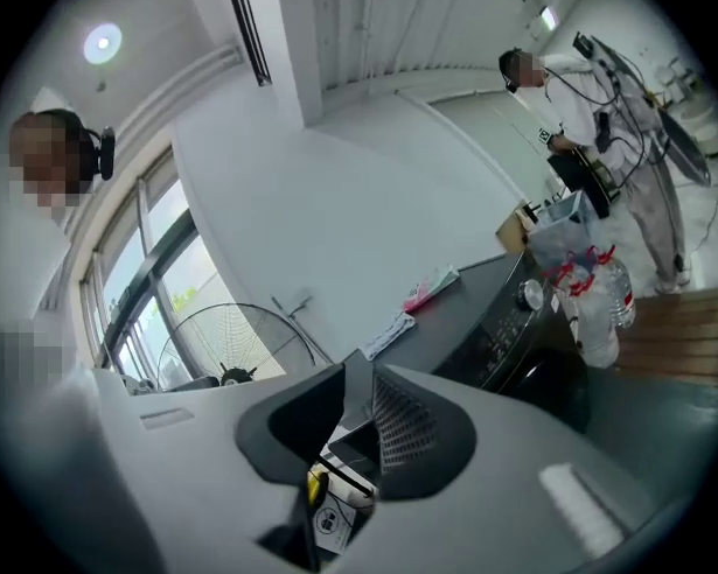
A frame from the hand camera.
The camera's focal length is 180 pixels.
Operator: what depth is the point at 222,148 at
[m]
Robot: 1.052 m
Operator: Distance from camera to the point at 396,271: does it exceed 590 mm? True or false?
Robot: True
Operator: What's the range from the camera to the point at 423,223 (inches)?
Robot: 42.6 in
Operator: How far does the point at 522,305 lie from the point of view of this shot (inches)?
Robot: 10.5 in
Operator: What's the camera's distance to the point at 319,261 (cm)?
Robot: 102.2 cm
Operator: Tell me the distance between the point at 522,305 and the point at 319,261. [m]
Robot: 0.951 m
